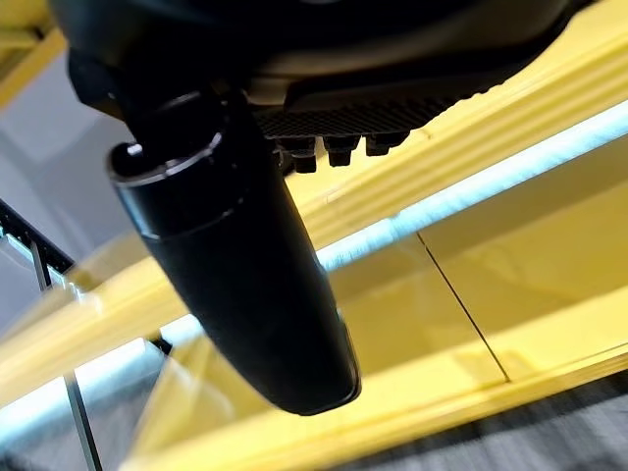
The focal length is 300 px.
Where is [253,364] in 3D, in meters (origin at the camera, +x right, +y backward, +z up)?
(-0.015, -0.074, -0.030)

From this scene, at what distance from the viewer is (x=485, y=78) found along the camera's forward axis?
58 millimetres

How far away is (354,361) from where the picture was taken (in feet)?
0.302

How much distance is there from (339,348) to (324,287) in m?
0.019

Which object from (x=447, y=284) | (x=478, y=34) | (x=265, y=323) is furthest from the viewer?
(x=447, y=284)

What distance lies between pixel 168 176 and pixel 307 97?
3.2 centimetres

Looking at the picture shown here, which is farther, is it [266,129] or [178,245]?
[266,129]

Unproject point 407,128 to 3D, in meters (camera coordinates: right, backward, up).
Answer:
(0.027, -0.084, 0.033)

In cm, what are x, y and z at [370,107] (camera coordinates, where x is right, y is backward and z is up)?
(1.4, -7.1, 3.2)

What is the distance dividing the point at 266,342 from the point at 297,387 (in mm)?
19

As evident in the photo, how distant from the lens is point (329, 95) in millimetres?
63

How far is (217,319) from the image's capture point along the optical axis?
0.068m

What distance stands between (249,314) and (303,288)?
0.54 inches

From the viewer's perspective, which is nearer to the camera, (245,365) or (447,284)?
(245,365)

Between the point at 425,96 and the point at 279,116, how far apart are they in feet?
0.111

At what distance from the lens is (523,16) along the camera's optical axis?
45 mm

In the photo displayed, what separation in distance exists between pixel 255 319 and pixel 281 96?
4.9 cm

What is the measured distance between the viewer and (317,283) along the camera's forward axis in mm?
75

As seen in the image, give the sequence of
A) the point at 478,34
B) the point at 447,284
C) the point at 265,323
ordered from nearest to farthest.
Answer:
the point at 478,34 < the point at 265,323 < the point at 447,284

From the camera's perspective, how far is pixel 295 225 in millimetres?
70

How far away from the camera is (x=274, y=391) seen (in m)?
0.080

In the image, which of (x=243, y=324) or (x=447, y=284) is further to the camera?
(x=447, y=284)

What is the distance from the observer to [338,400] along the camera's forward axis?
0.087 metres
